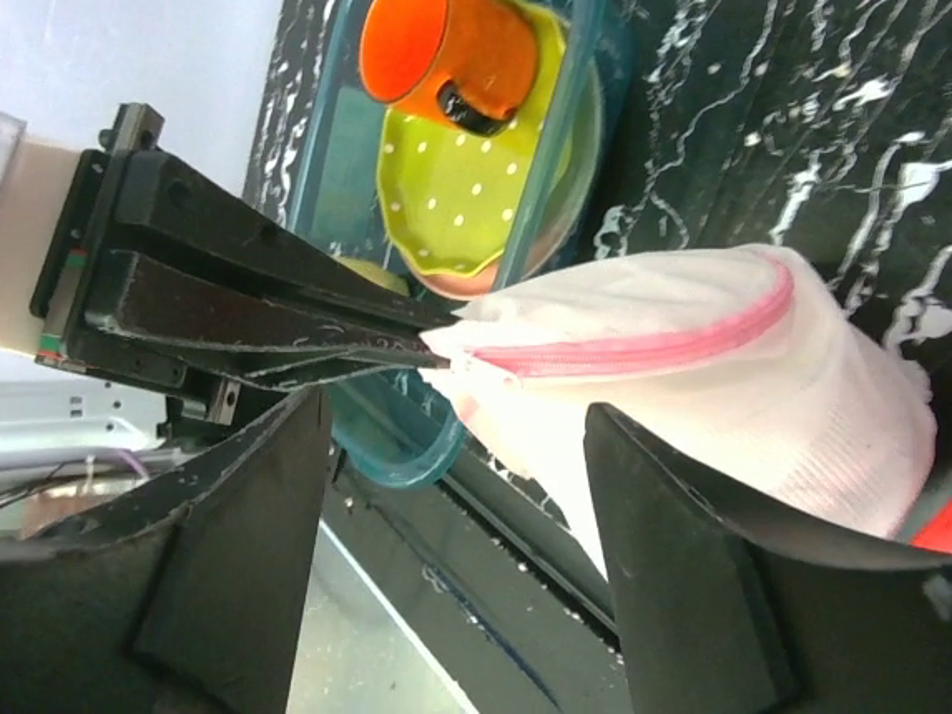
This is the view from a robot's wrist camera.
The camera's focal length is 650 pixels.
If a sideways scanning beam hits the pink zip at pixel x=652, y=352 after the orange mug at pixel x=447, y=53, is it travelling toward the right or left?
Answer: right
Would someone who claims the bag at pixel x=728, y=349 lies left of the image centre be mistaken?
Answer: yes
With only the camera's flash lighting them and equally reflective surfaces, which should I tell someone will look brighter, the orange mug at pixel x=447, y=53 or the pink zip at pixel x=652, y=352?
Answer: the pink zip
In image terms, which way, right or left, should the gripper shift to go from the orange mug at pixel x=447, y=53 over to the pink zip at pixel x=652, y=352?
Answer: right
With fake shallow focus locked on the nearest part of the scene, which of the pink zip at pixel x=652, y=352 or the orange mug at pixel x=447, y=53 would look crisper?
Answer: the pink zip
